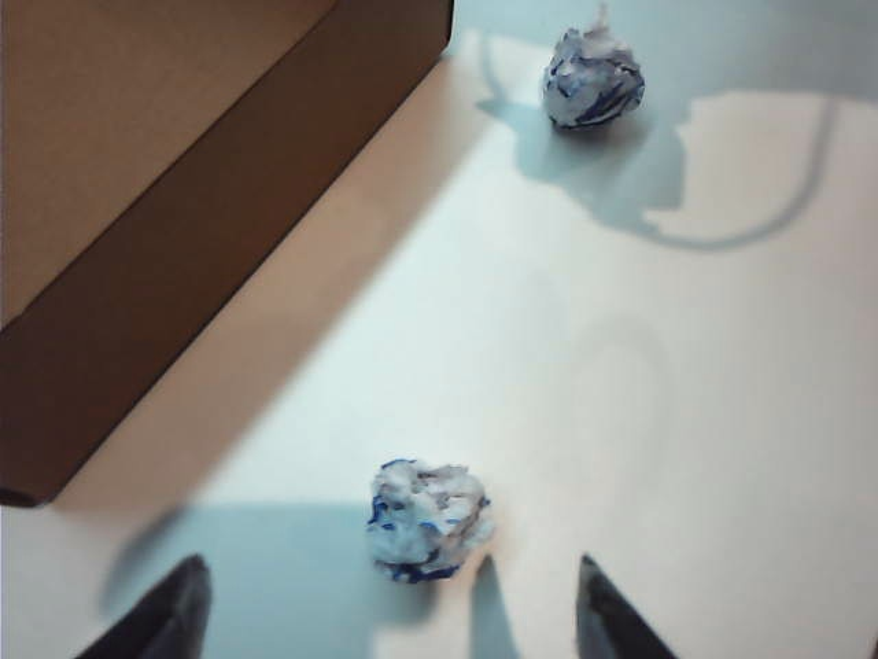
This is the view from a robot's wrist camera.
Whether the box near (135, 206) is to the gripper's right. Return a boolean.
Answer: false
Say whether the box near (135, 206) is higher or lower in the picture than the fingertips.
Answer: higher
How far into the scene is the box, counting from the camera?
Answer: approximately 5.4 inches
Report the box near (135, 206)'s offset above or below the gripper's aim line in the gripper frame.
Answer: up: 1.4 inches
